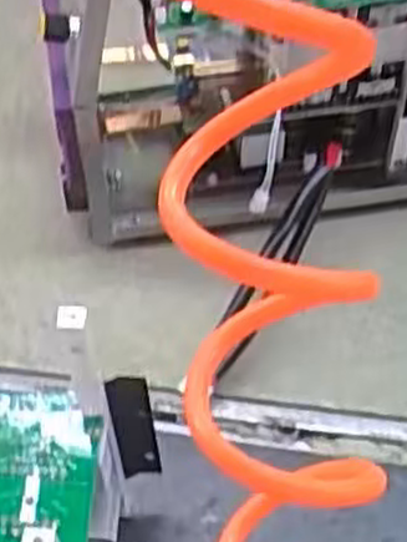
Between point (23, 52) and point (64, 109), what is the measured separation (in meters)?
0.233

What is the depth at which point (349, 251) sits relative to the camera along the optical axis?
71.6 centimetres

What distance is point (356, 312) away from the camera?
0.684 metres

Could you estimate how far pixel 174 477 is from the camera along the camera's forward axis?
0.610 meters

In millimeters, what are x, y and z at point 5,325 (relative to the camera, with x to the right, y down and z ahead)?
(-143, 40, 666)

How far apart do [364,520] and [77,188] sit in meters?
0.300

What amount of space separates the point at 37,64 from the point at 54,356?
280 mm

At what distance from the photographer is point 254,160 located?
685 millimetres

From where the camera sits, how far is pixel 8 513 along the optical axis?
44.7 cm

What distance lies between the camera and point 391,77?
66.3 centimetres

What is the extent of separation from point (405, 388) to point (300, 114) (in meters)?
0.203

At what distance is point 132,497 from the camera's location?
589mm

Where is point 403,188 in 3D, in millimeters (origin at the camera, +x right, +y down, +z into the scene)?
(151, -62, 725)

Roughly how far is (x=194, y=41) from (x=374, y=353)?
265mm

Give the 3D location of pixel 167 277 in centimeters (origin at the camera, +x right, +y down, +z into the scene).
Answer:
(-2.8, 0.5, 70.5)

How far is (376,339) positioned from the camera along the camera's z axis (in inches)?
26.51

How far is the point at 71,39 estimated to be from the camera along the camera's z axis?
592 mm
